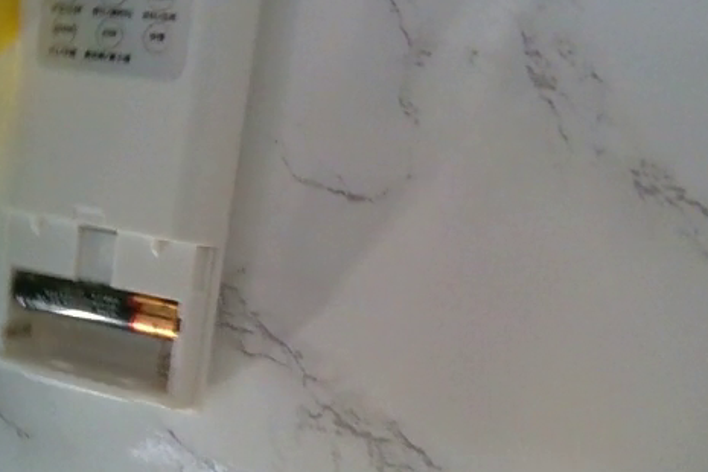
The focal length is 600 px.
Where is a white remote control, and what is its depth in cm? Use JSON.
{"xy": [140, 20], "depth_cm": 12.2}
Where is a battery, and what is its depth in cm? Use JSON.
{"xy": [143, 314], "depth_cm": 13.3}
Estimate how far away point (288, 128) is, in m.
0.135
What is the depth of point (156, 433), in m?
0.149
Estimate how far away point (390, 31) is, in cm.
12.9
